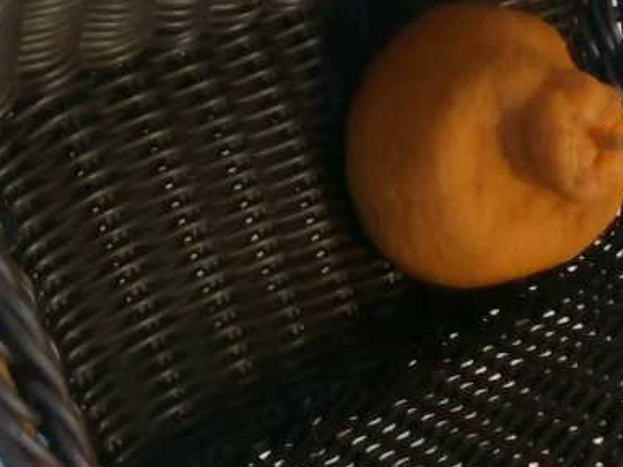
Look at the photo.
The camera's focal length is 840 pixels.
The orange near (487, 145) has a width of 6.3cm.
